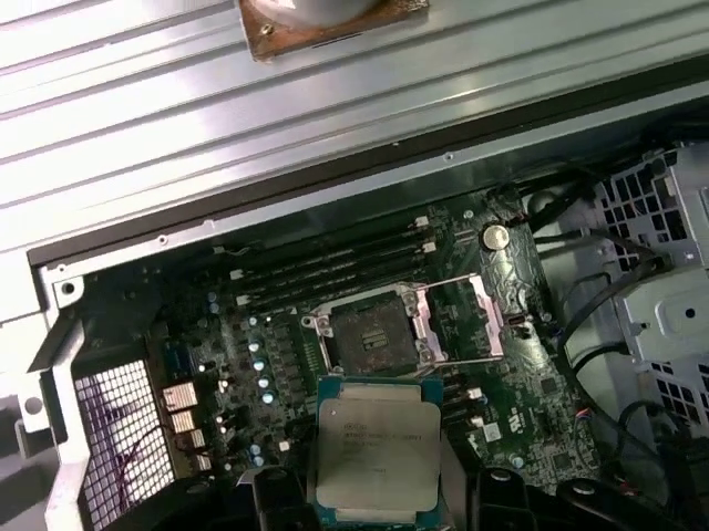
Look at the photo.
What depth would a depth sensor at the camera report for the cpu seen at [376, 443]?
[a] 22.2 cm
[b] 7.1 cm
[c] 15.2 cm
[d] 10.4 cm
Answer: c
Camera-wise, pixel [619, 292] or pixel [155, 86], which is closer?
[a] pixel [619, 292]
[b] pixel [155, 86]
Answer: a
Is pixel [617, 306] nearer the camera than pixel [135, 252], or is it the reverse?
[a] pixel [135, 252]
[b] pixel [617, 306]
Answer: a
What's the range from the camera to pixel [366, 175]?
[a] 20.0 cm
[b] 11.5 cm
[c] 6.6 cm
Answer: a
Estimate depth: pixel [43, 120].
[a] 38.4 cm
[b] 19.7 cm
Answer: a
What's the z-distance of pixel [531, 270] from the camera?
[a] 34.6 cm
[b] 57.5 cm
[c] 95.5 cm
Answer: a
